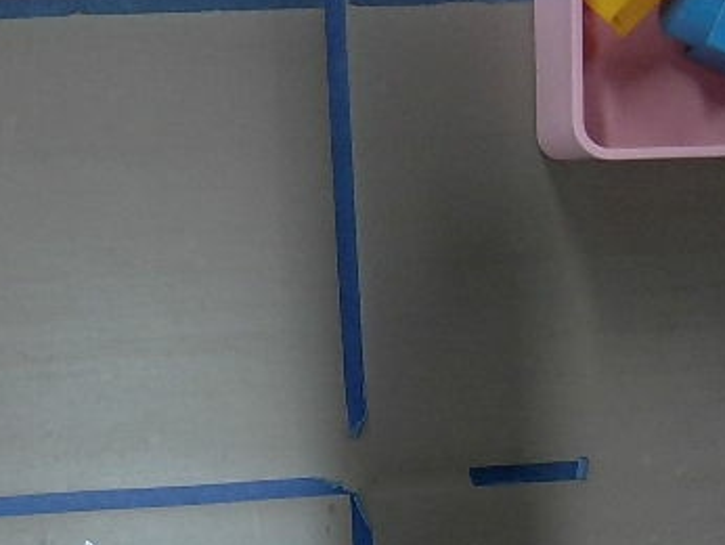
<question>Between point x=478, y=183 and point x=246, y=378, how far is it (inches)? Leave out the unit.</question>
<answer>5.9</answer>
<question>For this image, determine the depth of point x=218, y=63. Give it in inches. Leave out the unit.</question>
<answer>18.7</answer>
<question>What's the depth to point x=457, y=237 (inches)? Leave out the unit.</question>
<answer>19.0</answer>
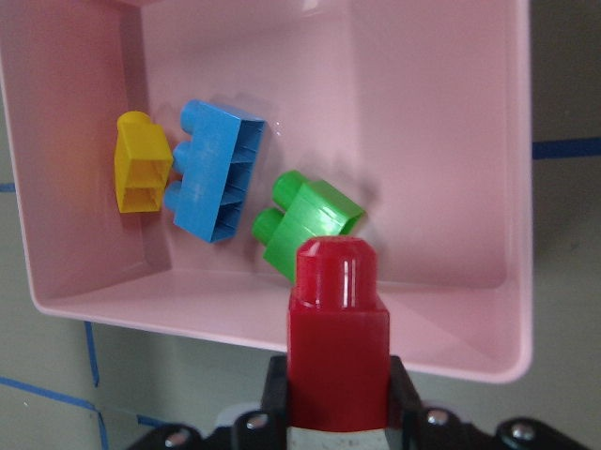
<question>Between point x=545, y=131 and point x=543, y=178, how far is it (inches)? Leave out the unit.</question>
<answer>1.0</answer>
<question>For this image, determine the depth of point x=45, y=293. Give it in inches. Leave out the unit.</question>
<answer>12.5</answer>
<question>What's the depth to point x=543, y=178 (inches)? Leave out the unit.</question>
<answer>9.8</answer>
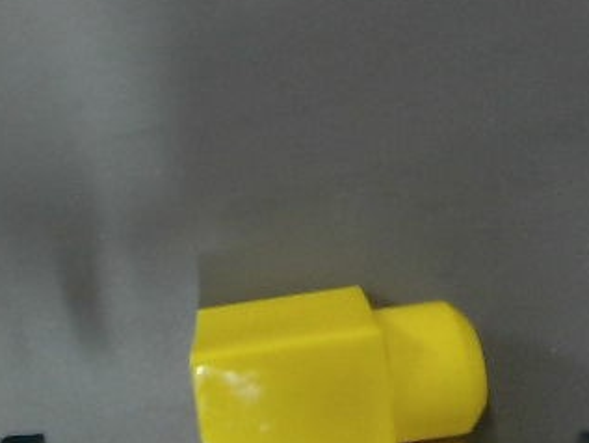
<question>Between point x=127, y=376 and point x=253, y=67, how far is it (inches)? Leave out the unit.</question>
<answer>2.9</answer>
<question>For this image, determine the depth of point x=253, y=67. Give it in inches. Leave out the unit.</question>
<answer>7.2</answer>
<question>What's the depth to point x=127, y=376 (inches)? Leave out the unit.</question>
<answer>7.7</answer>
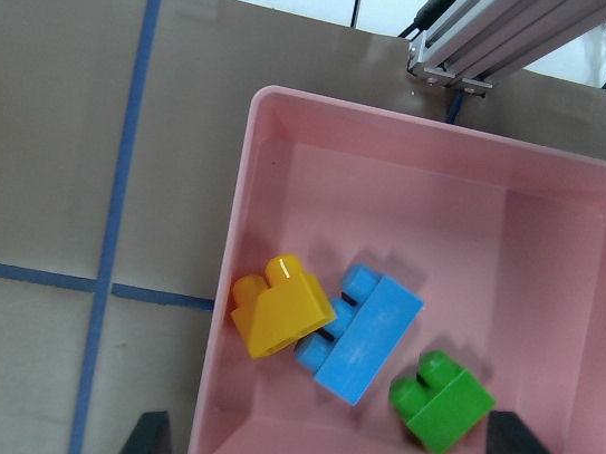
<question>Between point x=403, y=300 and point x=290, y=106, how far is it (inches)? Leave out the unit.</question>
<answer>6.8</answer>
<question>For this image, determine the depth of point x=585, y=431. Give it in inches. Leave out the unit.</question>
<answer>16.9</answer>
<question>What's the depth to point x=403, y=253 (inches)? Leave out the unit.</question>
<answer>17.1</answer>
